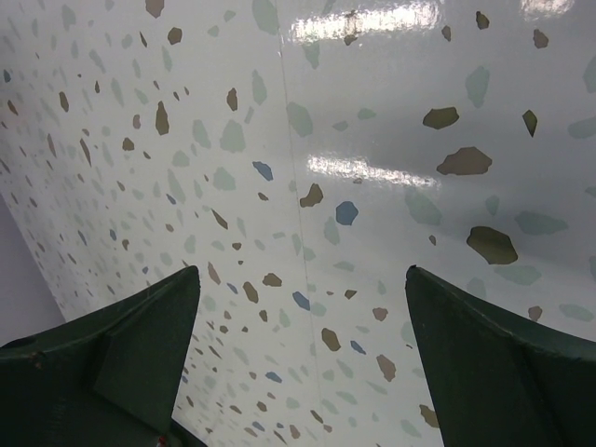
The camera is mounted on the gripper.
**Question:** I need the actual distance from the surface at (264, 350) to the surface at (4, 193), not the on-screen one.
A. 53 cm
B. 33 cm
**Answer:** A

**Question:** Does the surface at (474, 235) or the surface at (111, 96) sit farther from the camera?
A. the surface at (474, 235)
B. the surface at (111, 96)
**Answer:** B

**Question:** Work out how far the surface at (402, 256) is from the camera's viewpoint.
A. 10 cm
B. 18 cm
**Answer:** B

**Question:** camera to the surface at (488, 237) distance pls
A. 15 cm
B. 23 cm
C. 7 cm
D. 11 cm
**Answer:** A

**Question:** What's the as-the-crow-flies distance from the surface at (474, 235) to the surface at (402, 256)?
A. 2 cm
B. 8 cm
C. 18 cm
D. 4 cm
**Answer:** D

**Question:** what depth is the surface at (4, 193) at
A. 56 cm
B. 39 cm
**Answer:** A

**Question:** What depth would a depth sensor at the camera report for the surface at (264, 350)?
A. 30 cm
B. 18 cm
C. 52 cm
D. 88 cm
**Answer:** A

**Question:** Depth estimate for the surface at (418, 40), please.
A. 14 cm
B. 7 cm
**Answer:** A

